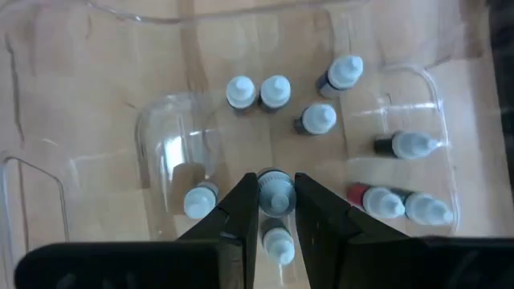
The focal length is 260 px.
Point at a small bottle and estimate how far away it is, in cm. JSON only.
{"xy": [338, 80], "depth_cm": 15.8}
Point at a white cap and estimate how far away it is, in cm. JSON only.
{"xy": [320, 116], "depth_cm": 15.2}
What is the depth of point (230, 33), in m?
0.192
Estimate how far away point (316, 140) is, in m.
0.194
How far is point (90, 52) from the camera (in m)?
0.185
